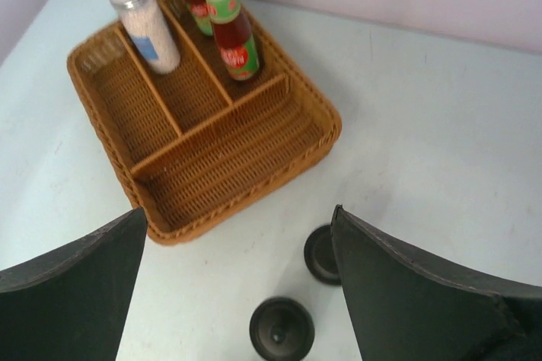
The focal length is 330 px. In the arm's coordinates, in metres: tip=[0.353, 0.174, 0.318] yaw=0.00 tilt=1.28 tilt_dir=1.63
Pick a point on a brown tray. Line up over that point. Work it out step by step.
Brown tray: at (210, 138)
Where the gripper would land: (284, 275)
Gap right in the image: about -0.097 m
Gap up in the image: about 0.196 m
Image right, in the arm's axes = (cos(yaw), sin(yaw)) = (cos(0.00), sin(0.00)) = (1.000, 0.000)
Image up, in the arm's axes = (-sin(yaw), cos(yaw)) = (0.000, 1.000)
Move = gap right * image right + gap up * image up = -0.097 * (1.000, 0.000) + 0.196 * (0.000, 1.000) = (-0.097, 0.196) m
Goal = tip + move = (0.353, 0.174) + (-0.097, 0.196) = (0.256, 0.370) m
Distance to move = sqrt((-0.097)^2 + 0.196^2) = 0.219 m
Lined up before moving (within 0.02 m)? 0.219 >= 0.02, so no
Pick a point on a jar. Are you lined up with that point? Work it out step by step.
Jar: at (138, 10)
Where the gripper would land: (284, 275)
Gap right in the image: about -0.170 m
Gap up in the image: about 0.336 m
Image right, in the arm's axes = (cos(yaw), sin(yaw)) = (cos(0.00), sin(0.00)) = (1.000, 0.000)
Image up, in the arm's axes = (-sin(yaw), cos(yaw)) = (0.000, 1.000)
Move = gap right * image right + gap up * image up = -0.170 * (1.000, 0.000) + 0.336 * (0.000, 1.000) = (-0.170, 0.336) m
Goal = tip + move = (0.353, 0.174) + (-0.170, 0.336) = (0.183, 0.510) m
Distance to move = sqrt((-0.170)^2 + 0.336^2) = 0.377 m
Lined up (within 0.02 m)? 0.377 >= 0.02, so no
